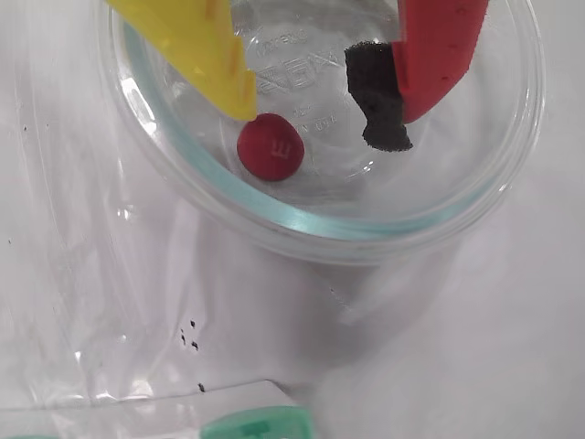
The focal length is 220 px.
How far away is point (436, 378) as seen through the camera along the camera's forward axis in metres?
0.109

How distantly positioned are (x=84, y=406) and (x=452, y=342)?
17.6cm

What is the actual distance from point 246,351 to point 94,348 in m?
0.071

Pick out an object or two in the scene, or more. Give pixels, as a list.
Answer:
- glass dish (366,230)

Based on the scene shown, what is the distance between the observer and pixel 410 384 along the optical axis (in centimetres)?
11.1

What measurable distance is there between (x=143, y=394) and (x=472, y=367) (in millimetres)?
155

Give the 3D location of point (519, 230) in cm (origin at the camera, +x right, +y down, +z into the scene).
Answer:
(11.2, 0.5, 10.7)

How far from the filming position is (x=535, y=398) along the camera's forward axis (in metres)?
0.098

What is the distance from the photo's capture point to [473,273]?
0.361 feet

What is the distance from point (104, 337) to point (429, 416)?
0.160 meters

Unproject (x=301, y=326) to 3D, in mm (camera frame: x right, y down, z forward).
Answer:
(8, 54, 113)

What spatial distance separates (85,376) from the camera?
0.104 meters

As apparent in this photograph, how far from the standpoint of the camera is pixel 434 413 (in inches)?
4.25

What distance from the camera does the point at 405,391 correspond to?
111mm

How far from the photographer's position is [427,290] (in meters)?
0.113
